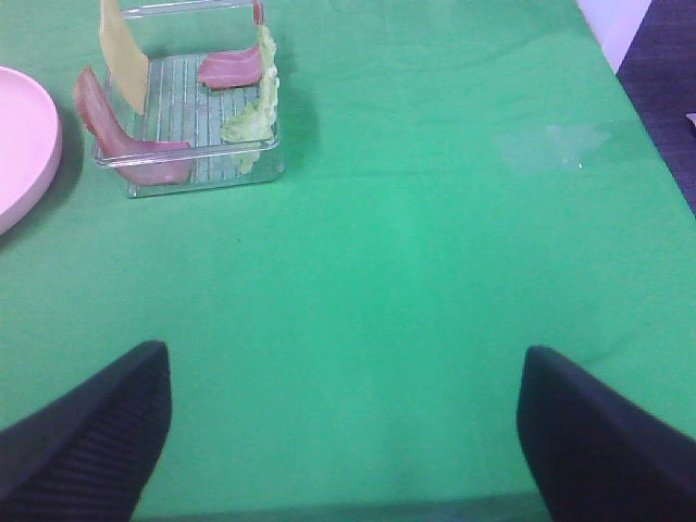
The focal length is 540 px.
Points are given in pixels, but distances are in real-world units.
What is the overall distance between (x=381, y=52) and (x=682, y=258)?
309 millimetres

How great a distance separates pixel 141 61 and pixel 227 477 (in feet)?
1.220

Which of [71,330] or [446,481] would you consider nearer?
[446,481]

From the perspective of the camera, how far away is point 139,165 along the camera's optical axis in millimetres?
400

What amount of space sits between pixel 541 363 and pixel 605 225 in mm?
330

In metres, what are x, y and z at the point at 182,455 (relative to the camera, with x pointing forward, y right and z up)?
(0.315, -0.095, -0.123)

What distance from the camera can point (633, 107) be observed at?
0.474 meters

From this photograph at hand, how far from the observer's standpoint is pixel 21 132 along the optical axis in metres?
0.433

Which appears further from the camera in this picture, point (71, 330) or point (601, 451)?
point (71, 330)

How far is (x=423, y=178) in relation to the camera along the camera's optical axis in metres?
0.429

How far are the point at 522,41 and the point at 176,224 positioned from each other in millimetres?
363

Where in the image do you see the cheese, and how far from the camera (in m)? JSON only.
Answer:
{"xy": [122, 53], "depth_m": 0.459}

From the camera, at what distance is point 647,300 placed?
0.366m

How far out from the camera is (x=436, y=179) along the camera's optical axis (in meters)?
0.428

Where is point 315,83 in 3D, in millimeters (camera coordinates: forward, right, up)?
(496, -29, 144)

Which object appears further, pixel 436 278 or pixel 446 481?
pixel 436 278

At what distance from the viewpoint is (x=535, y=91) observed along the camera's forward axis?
1.588 ft

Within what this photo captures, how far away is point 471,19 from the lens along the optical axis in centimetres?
54.7
